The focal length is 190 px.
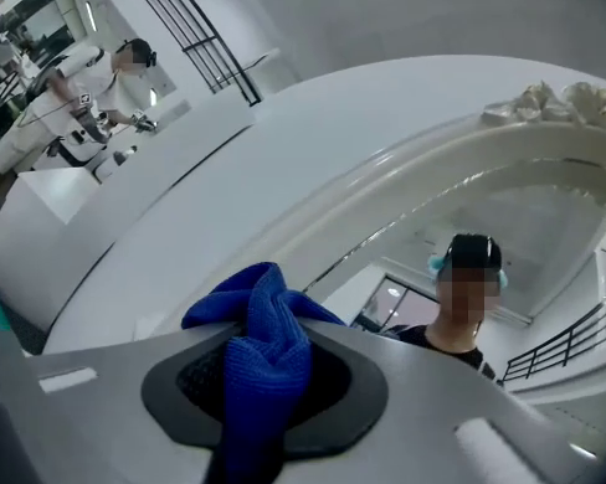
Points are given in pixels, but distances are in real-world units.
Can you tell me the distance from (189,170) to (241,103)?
1.537ft

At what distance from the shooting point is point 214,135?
788mm

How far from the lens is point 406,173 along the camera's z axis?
0.399ft

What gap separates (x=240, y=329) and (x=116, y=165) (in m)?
2.65

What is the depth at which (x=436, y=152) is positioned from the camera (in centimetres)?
12.0

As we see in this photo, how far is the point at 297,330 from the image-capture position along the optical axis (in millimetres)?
84

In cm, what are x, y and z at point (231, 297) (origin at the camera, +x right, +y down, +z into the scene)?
(-3.9, 3.2, 9.8)

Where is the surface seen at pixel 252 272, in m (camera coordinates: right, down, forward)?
(-0.030, 0.019, 0.111)

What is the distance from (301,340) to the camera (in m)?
0.08

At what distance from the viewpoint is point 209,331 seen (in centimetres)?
7.9

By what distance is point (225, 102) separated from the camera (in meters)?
0.76

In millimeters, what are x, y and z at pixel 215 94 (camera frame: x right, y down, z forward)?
(-422, -753, 717)

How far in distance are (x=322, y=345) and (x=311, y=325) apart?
0.02m

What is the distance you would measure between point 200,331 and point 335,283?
0.335 feet

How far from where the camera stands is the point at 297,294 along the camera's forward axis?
0.11 metres

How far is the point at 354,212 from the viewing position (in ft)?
0.40

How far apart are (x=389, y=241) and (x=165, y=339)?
0.509 ft
